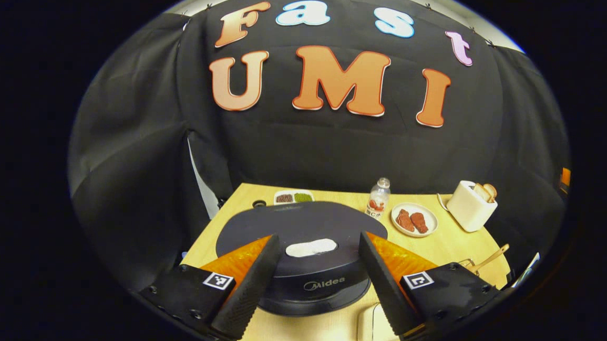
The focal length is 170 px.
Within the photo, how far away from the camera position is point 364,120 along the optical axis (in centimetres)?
59.4

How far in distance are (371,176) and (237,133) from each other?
2.161ft

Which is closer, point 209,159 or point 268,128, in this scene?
point 268,128

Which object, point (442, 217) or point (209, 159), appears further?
point (209, 159)

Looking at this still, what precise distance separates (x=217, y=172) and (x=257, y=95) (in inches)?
23.97

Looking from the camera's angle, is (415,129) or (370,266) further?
(415,129)

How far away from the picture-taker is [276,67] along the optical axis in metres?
0.55

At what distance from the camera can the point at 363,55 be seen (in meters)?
0.46

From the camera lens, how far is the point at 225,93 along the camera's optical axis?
65.0cm

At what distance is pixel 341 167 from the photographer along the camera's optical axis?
0.71 m

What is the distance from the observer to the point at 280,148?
72.4 cm

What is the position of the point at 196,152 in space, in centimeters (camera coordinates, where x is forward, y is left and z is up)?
(85.6, 64.2, 11.9)

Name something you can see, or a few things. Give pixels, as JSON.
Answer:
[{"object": "spoon", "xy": [500, 252]}, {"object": "dark rice cooker", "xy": [300, 224]}]

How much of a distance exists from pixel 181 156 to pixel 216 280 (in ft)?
3.18

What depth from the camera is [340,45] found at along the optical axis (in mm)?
458

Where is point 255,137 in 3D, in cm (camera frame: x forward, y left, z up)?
(72.5, 21.8, 16.9)

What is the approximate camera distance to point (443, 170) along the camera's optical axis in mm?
628

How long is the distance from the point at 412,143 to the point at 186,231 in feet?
4.37
